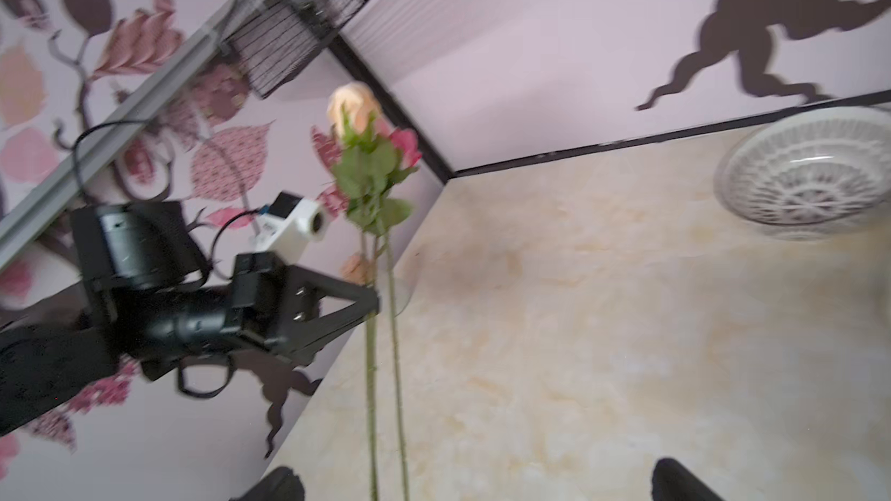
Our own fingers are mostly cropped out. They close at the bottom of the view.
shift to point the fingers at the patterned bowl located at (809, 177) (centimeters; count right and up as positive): 28.8, 2.1
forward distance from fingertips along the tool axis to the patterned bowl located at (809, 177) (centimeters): 25.7
